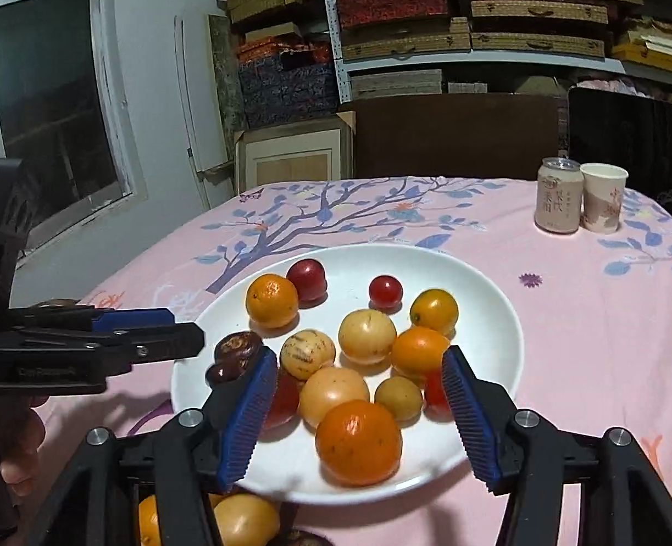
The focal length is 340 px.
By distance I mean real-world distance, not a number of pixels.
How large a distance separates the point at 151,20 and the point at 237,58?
0.556m

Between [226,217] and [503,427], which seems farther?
[226,217]

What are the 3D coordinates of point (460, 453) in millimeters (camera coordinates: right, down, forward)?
(59, 88, 139)

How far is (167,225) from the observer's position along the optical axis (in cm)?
140.4

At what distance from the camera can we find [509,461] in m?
0.063

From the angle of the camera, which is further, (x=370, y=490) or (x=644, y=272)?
(x=644, y=272)

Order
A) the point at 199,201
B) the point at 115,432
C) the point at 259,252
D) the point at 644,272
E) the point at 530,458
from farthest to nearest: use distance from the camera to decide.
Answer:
the point at 199,201 → the point at 259,252 → the point at 644,272 → the point at 115,432 → the point at 530,458

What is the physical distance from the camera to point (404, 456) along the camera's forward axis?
16.9cm

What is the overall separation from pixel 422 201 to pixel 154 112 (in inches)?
51.99

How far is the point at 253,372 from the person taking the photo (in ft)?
0.338

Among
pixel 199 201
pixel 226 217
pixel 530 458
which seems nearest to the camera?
pixel 530 458

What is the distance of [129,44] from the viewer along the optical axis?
3.276ft

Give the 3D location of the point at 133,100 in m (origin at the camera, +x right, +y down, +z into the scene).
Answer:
(-0.879, -0.722, 1.114)

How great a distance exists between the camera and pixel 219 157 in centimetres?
158.9

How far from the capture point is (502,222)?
417 mm

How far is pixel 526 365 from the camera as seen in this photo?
0.702 feet

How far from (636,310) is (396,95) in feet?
4.069

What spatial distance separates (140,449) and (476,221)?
0.454m

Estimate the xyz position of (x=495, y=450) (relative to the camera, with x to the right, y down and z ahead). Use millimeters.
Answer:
(37, 43, 66)

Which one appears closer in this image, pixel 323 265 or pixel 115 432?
pixel 115 432

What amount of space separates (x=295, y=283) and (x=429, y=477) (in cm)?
20.5

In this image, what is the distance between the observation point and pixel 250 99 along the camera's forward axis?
1580 millimetres

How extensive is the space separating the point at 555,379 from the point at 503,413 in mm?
163
